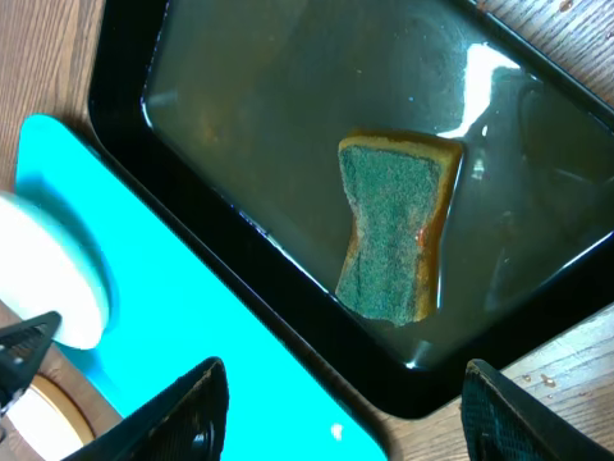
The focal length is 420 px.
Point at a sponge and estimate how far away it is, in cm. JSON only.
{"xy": [399, 165], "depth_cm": 19.0}
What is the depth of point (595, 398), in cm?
21.7
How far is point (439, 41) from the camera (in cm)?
18.3
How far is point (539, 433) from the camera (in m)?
0.06
